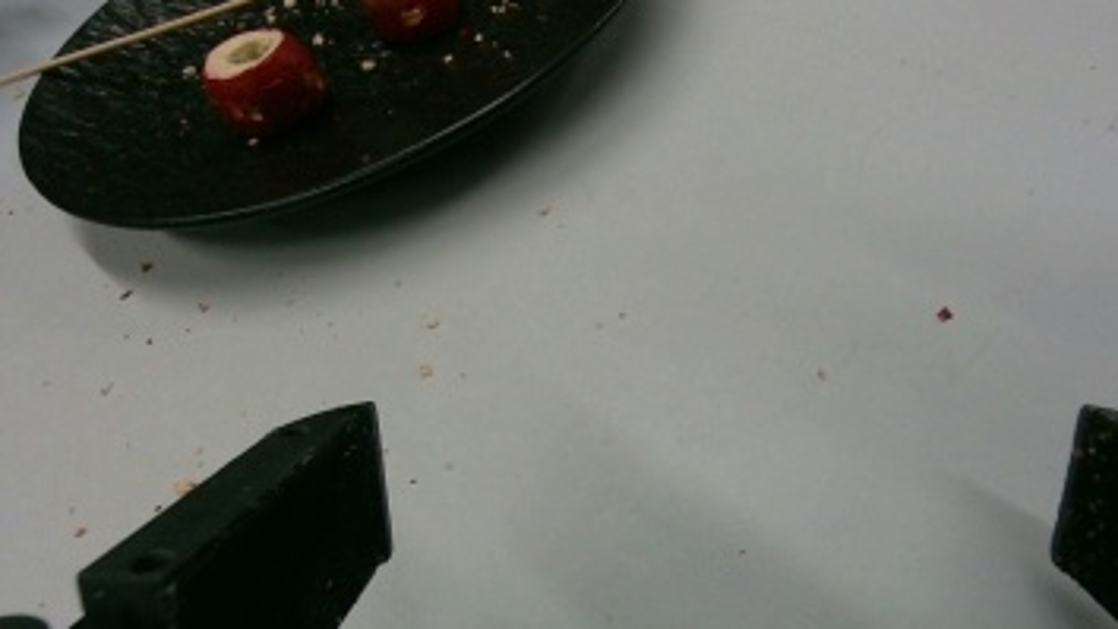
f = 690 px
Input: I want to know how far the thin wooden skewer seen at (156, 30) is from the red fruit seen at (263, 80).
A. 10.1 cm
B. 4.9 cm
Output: A
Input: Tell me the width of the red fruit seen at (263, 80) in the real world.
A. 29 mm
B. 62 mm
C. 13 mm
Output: A
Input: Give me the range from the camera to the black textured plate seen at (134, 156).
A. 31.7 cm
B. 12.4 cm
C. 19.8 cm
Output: C
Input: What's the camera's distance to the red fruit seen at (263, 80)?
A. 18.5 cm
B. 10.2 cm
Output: A
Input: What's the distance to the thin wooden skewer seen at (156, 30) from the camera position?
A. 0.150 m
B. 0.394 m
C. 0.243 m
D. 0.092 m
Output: C
